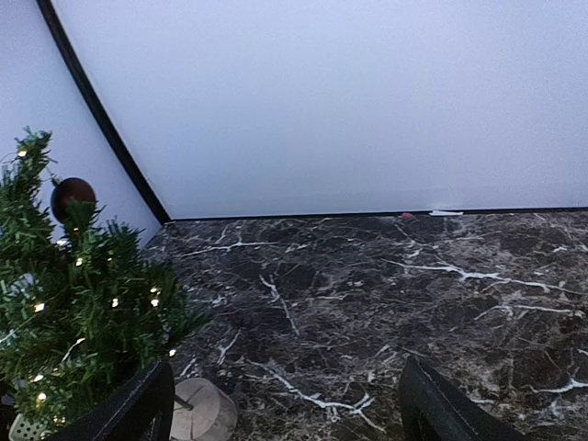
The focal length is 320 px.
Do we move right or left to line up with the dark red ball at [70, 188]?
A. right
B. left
B. left
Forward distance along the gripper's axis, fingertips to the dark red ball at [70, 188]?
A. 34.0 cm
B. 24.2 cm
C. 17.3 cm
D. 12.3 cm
C. 17.3 cm
